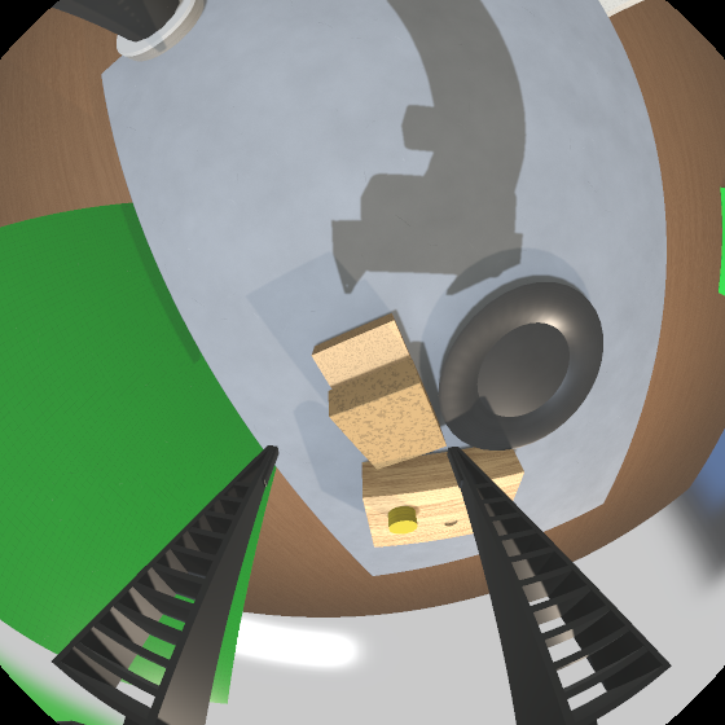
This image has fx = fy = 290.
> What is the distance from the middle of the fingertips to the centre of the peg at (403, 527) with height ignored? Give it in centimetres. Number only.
20.5
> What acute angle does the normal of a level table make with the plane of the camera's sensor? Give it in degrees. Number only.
61
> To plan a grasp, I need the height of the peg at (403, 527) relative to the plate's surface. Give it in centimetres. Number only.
1.9
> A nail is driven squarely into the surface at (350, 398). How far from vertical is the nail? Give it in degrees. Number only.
77
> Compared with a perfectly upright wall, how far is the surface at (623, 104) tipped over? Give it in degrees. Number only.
90
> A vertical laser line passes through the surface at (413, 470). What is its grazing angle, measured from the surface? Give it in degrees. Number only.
0
